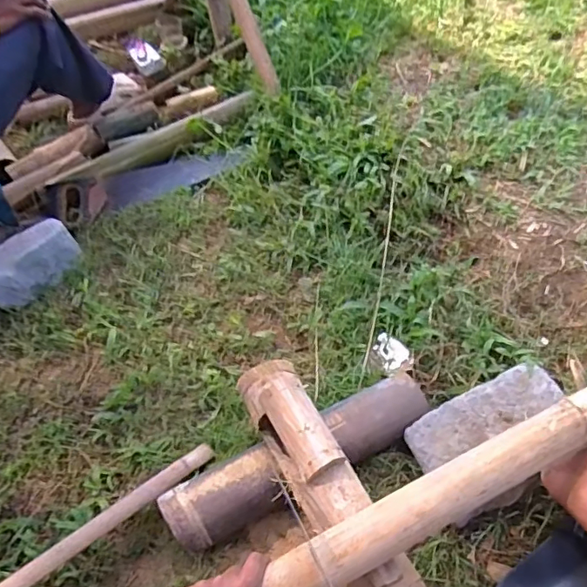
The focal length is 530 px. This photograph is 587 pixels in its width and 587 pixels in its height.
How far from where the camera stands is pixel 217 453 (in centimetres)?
89.1

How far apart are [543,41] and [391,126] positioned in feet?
1.77

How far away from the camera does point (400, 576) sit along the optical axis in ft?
1.95

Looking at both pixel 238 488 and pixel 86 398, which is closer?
pixel 238 488

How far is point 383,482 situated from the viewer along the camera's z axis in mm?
823

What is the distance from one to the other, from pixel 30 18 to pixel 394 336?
0.96 metres

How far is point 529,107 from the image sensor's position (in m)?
1.28

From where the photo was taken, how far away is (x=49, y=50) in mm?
1342

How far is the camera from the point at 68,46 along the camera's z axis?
139.6cm

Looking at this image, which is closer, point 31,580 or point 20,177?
point 31,580

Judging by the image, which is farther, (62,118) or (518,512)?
(62,118)

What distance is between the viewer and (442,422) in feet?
2.63

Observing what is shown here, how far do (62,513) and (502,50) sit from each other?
147.9 centimetres

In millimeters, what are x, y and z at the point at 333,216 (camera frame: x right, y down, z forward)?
(97, -155, 1229)

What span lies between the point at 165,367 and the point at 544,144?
0.93m

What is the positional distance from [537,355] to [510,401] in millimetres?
131

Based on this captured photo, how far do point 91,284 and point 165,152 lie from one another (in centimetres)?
46.3

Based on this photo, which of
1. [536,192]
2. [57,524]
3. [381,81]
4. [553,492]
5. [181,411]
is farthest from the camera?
[381,81]

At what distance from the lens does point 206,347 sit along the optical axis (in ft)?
3.58

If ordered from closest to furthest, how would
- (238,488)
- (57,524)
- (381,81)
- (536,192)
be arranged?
(238,488) → (57,524) → (536,192) → (381,81)

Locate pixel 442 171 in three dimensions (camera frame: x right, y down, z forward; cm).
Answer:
(32.6, -24.9, 117.3)

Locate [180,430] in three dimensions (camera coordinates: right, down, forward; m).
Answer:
(-0.196, 0.253, 0.965)

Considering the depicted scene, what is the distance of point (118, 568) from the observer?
830mm
